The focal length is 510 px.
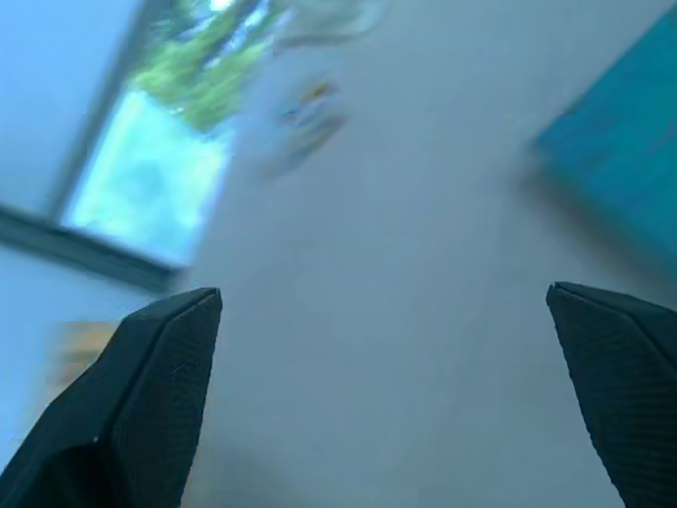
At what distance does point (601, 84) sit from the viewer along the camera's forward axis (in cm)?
30.7

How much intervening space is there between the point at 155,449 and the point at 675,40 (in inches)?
13.53

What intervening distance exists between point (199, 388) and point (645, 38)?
0.332 m

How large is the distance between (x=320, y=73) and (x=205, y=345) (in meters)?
0.479

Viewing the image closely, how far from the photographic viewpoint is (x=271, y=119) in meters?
0.560

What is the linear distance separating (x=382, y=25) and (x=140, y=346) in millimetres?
499

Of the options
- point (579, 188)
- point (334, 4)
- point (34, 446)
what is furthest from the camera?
point (334, 4)

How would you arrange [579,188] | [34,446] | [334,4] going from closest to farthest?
[34,446] < [579,188] < [334,4]

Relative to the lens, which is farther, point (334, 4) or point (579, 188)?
point (334, 4)

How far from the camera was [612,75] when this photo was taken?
0.999ft

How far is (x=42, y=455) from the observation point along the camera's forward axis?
57 mm

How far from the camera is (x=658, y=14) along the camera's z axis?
0.330 metres

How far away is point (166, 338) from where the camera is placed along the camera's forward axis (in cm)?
7.5

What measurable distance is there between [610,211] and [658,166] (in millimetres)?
33

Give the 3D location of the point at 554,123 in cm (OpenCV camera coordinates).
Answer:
(13.4, -8.1, 31.7)

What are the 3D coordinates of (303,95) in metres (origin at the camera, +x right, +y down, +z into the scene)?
(-0.037, -0.166, 0.536)

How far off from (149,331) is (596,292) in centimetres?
7.9

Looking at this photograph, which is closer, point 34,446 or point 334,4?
point 34,446

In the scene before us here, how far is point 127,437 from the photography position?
6.2cm

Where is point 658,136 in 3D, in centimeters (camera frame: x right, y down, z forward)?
(17.4, -6.4, 27.7)

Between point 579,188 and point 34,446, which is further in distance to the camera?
point 579,188

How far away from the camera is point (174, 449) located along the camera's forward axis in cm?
7.7

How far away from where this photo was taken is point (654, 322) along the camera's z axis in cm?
7.7
